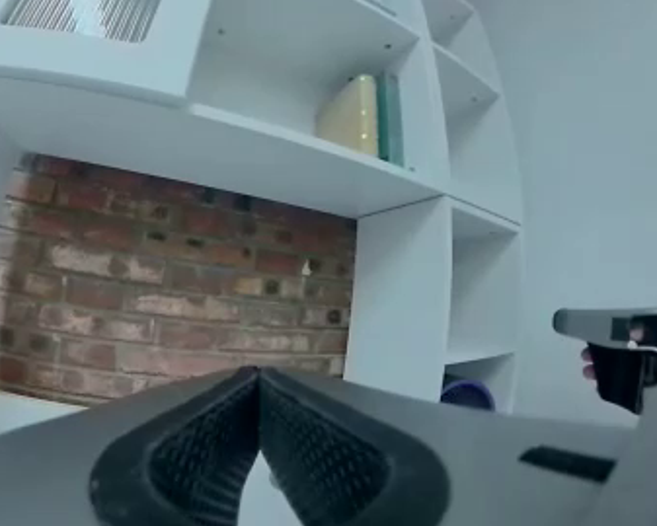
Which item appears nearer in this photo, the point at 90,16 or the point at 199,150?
the point at 90,16

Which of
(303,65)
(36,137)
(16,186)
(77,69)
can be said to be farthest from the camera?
(303,65)

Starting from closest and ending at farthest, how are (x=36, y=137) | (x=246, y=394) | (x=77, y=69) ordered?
(x=246, y=394) < (x=77, y=69) < (x=36, y=137)

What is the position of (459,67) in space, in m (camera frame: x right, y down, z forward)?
(0.317, -0.424, 0.579)

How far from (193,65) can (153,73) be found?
0.047m

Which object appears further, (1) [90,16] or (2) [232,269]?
(2) [232,269]

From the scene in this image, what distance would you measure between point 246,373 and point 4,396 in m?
0.561

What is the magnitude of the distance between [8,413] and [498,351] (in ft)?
2.897

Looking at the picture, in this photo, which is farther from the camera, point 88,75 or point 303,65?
point 303,65

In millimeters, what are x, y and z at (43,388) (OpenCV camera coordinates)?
(-517, 270, 390)

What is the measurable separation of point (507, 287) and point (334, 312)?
0.400 metres

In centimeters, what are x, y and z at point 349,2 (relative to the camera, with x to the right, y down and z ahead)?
(6.4, -46.0, 41.9)

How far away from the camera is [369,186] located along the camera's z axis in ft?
1.549

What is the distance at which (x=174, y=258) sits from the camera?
0.538 m

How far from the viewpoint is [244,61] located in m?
0.545

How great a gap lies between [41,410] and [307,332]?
56.1 centimetres

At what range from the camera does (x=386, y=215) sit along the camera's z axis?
23.35 inches

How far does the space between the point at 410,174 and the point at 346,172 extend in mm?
99

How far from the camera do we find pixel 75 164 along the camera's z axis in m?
0.421

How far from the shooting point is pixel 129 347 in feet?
1.601

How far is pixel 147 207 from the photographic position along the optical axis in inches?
19.92

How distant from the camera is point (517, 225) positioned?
63.2 centimetres

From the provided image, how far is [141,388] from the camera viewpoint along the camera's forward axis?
1.629ft
